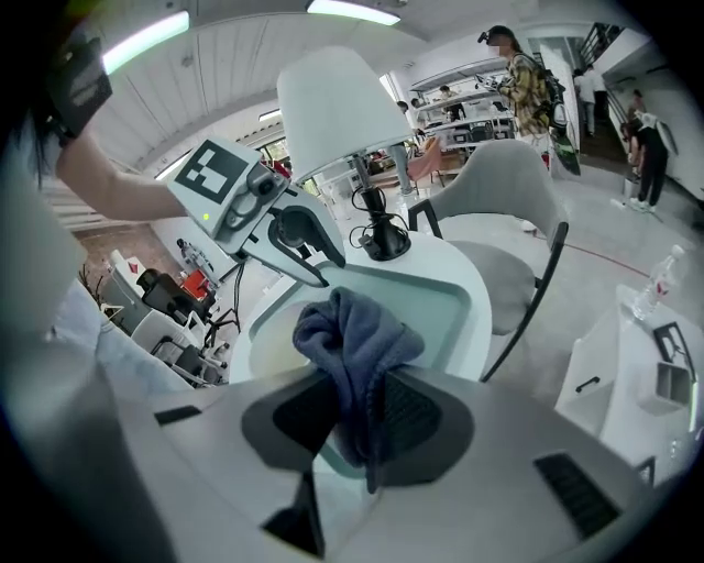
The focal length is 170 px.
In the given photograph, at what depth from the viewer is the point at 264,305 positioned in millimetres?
371

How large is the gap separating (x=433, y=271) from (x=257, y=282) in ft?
9.284

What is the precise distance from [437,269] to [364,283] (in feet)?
0.404

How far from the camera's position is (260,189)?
0.140 metres

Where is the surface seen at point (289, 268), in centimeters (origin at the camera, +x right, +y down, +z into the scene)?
(-7.0, -1.1, 16.8)

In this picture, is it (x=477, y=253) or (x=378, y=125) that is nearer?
(x=378, y=125)

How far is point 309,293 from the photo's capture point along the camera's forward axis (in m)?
0.339

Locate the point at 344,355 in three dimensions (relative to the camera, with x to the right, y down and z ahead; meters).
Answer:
(-0.007, 0.046, 0.093)

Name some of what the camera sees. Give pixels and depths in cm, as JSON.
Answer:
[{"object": "grey chair", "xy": [495, 188], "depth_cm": 44.6}, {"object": "dark blue cloth", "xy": [354, 351], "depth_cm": 9.4}]

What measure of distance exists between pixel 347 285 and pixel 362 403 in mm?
230

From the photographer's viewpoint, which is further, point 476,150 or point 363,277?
point 476,150

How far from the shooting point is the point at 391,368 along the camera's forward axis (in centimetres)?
8.9

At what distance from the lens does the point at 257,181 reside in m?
0.132

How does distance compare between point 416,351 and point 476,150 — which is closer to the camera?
point 416,351

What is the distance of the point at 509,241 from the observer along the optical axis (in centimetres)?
100.7

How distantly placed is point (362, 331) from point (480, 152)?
28.55 inches

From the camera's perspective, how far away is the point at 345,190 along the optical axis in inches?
137.49

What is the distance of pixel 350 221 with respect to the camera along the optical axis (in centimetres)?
265.3
